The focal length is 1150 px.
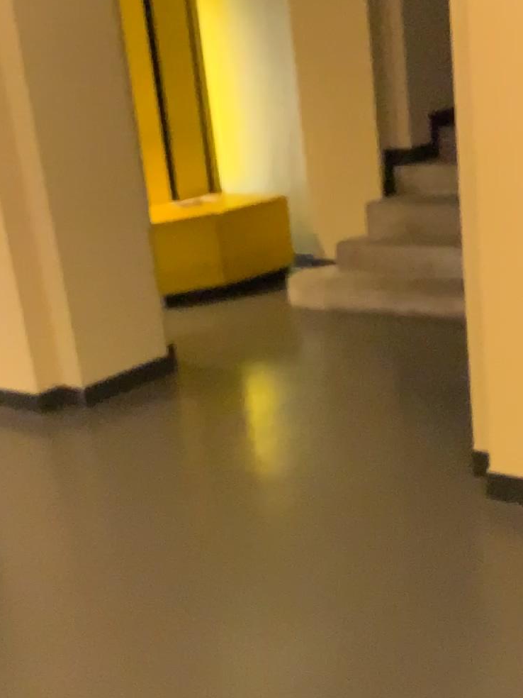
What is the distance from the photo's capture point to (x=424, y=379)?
15.5 feet

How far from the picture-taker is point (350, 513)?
349 centimetres

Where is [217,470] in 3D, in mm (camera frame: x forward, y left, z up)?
(3979, 155, -424)

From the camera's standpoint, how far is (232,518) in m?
3.56

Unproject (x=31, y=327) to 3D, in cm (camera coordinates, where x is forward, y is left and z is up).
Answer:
(480, 95, 9)

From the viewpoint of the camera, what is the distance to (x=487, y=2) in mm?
3076

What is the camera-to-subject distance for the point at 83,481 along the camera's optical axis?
400 centimetres

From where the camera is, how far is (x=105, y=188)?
4829mm

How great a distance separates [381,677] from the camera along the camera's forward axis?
257cm

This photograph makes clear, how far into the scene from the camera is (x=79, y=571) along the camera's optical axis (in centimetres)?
330

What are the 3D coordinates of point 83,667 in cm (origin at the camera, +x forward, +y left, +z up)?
(277, 43, -78)

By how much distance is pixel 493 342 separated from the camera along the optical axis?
337 centimetres
